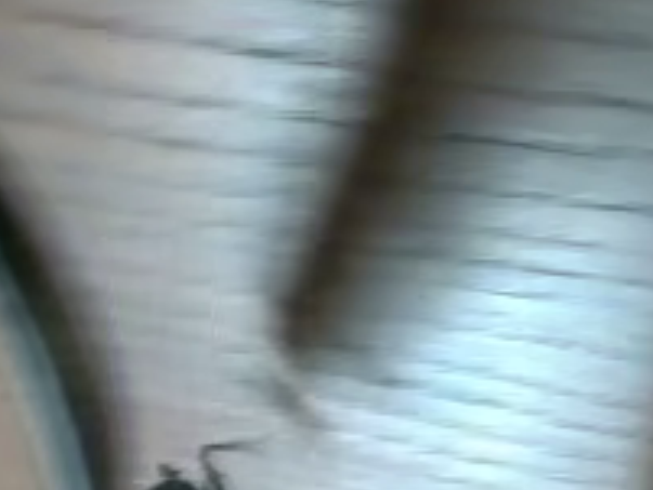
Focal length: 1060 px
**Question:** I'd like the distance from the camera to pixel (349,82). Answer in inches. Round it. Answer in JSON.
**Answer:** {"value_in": 3}

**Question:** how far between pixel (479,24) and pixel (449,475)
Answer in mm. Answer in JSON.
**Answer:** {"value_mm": 52}

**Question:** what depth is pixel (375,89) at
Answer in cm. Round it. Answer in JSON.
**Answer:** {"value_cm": 9}

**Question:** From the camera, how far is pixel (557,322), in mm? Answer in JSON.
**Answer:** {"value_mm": 95}

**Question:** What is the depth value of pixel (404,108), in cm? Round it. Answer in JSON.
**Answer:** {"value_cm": 9}

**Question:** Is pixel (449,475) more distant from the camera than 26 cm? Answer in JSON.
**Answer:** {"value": false}

